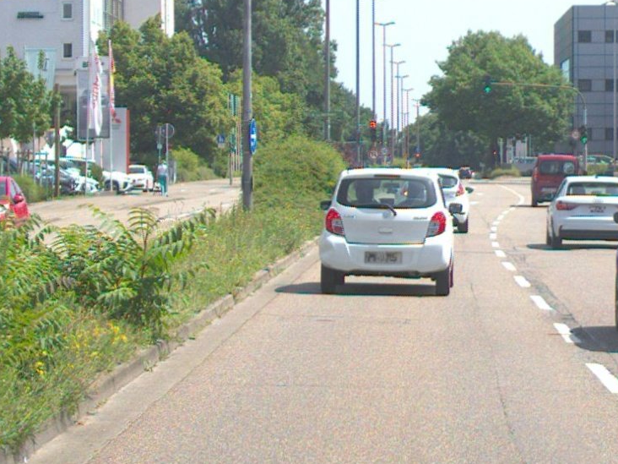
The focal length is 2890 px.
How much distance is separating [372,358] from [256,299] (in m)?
7.98

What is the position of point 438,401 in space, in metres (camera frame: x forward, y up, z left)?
(19.64, -1.14, -0.88)

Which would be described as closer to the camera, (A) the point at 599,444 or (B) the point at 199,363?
(A) the point at 599,444

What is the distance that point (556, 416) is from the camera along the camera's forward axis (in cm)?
1873

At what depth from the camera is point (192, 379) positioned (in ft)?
69.6

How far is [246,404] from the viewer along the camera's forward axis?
19.1 m

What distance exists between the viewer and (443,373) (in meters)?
22.3

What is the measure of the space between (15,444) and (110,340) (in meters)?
5.14

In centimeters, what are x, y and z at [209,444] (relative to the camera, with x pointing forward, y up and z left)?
(1663, -121, 57)

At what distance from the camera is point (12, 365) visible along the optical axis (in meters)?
15.0

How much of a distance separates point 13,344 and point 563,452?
127 inches

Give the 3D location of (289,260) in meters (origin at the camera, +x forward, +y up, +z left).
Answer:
(39.27, -0.38, 0.27)

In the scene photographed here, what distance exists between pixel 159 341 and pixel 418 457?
696cm

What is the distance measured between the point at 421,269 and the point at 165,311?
11.3m

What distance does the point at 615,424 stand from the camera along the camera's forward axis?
1809cm

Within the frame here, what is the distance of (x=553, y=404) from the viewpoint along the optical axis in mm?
19514

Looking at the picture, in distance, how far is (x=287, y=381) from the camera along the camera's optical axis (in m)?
21.2

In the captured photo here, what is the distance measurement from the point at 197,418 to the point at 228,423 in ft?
1.56

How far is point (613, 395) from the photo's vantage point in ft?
67.5
